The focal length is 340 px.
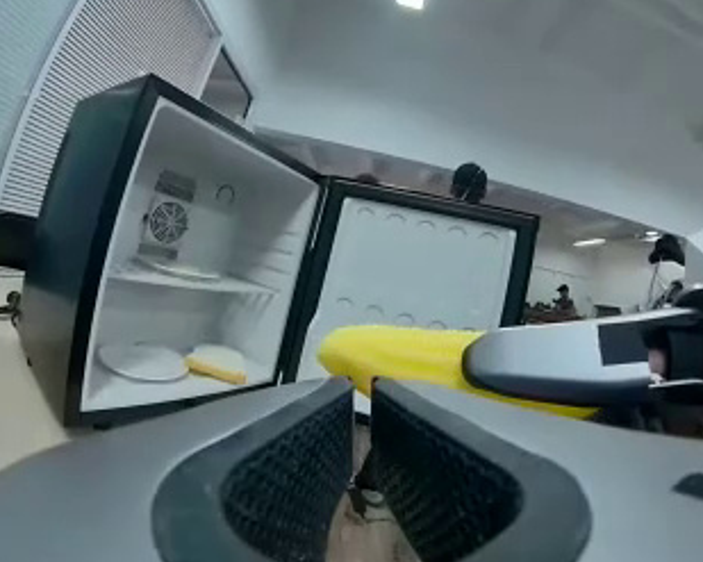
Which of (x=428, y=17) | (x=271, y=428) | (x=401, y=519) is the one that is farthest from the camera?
(x=428, y=17)

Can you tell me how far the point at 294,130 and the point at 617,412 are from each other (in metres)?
3.262

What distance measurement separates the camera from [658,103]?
2.650 m

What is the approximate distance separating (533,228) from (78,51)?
1.761m

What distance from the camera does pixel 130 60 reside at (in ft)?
4.316

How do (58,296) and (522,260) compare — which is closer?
(58,296)

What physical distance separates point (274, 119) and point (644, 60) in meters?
3.759

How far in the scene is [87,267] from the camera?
1.155ft

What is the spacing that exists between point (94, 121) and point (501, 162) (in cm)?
317.3

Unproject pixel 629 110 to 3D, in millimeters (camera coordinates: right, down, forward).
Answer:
(2968, -1662, 2713)

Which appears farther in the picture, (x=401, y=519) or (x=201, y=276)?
(x=201, y=276)

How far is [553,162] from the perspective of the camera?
2868 mm

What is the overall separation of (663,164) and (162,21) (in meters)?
4.675

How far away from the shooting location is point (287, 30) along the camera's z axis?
9.326ft

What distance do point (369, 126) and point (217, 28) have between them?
1.574 m

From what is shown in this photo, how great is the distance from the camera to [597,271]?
4.032 m

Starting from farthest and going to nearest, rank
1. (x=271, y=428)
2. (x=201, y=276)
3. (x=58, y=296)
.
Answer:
(x=201, y=276) > (x=58, y=296) > (x=271, y=428)

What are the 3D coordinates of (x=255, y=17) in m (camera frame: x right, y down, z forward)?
(-0.822, -2.140, 2.247)

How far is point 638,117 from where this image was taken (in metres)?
2.715

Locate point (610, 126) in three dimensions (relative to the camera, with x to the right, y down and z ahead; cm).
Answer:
(268.9, -146.9, 276.0)

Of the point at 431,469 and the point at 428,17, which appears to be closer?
the point at 431,469

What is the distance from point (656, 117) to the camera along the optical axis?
2.688 meters

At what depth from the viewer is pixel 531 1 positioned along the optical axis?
2.118 metres
